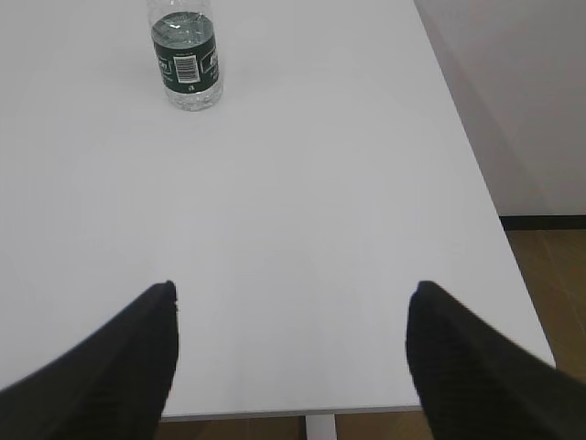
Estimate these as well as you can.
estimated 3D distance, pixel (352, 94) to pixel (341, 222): 7.0 in.
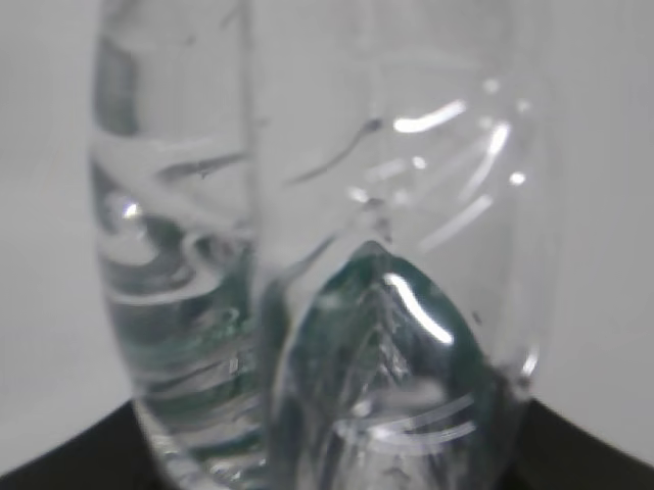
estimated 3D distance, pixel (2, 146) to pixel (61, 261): 2.7 in.
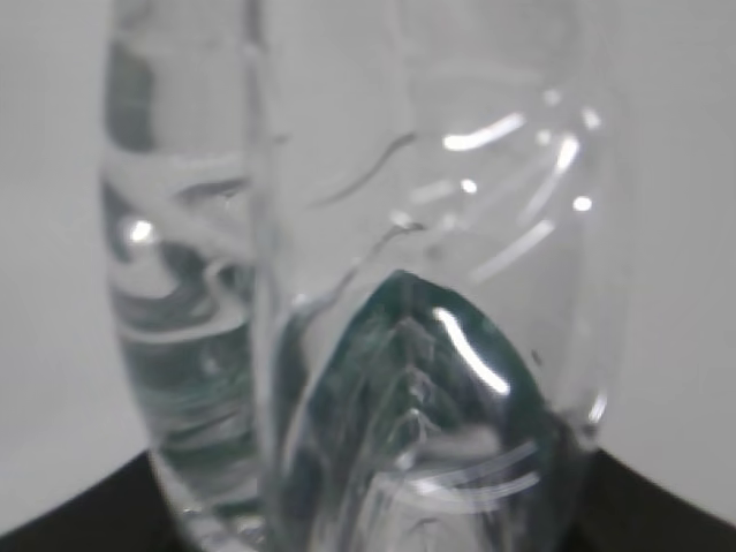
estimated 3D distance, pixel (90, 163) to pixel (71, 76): 1.7 in.
